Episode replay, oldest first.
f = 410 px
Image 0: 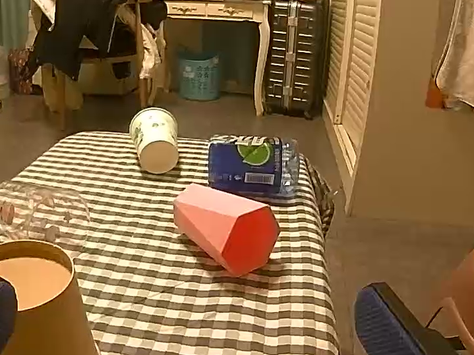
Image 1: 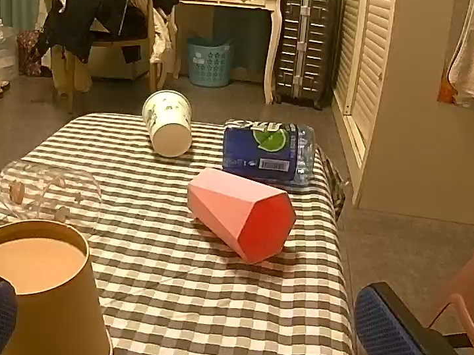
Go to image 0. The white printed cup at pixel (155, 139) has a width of 0.064 m.
